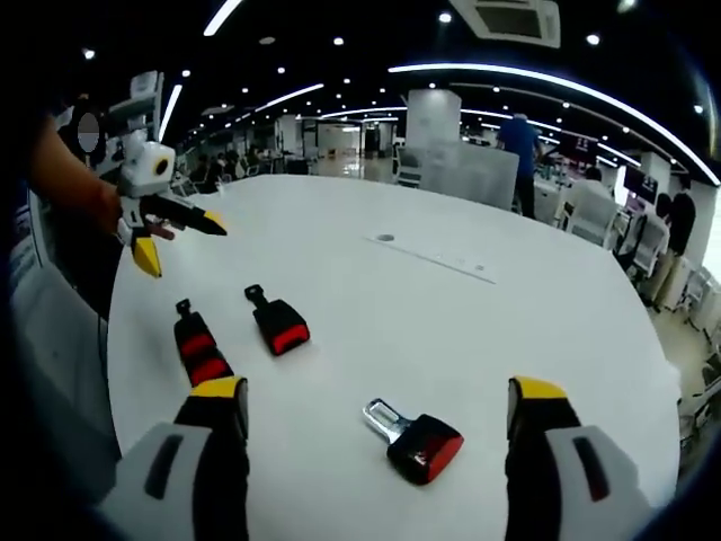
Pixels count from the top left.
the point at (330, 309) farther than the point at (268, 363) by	3.2 in
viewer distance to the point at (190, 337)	8.3 in
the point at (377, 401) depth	7.8 in
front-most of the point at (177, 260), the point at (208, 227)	the point at (208, 227)
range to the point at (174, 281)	14.1 in
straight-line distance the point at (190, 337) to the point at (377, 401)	8.5 in
